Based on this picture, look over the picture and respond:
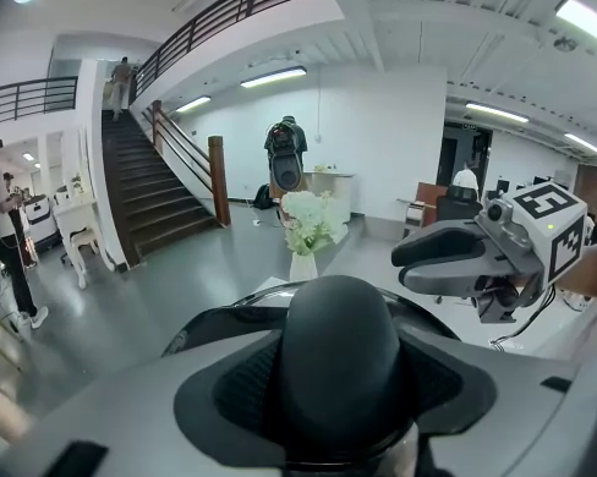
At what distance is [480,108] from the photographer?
174.0 centimetres

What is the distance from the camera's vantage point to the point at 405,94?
2021 mm

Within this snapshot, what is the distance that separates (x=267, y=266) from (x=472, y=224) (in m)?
1.764

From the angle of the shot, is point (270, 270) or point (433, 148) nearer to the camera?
point (270, 270)

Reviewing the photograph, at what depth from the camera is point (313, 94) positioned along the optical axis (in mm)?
2683

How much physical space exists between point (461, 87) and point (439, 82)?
0.894m

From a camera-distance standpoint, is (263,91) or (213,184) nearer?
(213,184)

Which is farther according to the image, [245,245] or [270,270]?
[245,245]

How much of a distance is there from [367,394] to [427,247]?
16.1cm

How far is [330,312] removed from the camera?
10.0 cm

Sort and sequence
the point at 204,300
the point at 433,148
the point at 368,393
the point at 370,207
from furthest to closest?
the point at 370,207
the point at 433,148
the point at 204,300
the point at 368,393

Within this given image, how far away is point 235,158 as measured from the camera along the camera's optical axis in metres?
3.915

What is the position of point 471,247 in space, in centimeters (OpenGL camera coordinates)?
(18.7, -1.0, -14.8)

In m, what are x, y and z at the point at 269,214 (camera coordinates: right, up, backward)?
(-0.511, 0.418, -3.288)

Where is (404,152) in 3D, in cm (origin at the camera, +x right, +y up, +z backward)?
(154.2, 132.9, -233.5)

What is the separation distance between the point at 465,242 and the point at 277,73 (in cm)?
328.7

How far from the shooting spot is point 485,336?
95.9 cm

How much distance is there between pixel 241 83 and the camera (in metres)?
2.576

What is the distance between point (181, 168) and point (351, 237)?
3564 millimetres

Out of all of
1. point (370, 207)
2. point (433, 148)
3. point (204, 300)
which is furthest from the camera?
point (370, 207)

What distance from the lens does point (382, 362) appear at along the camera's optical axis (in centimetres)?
7.3

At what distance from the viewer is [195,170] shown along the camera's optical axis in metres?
3.004

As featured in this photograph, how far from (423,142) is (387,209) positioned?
1205 mm
